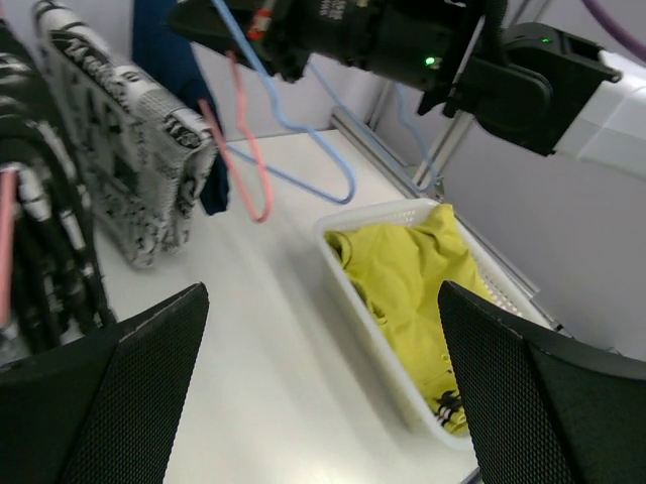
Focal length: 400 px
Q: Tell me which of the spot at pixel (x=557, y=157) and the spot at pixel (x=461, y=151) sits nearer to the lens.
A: spot at pixel (x=557, y=157)
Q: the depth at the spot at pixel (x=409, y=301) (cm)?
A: 60.9
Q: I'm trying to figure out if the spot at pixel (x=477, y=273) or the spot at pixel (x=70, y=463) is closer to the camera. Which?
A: spot at pixel (x=70, y=463)
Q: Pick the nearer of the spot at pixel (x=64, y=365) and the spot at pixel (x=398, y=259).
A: spot at pixel (x=64, y=365)
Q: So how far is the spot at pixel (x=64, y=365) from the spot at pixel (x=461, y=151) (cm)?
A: 87.5
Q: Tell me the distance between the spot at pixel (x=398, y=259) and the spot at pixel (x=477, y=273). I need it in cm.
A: 12.7
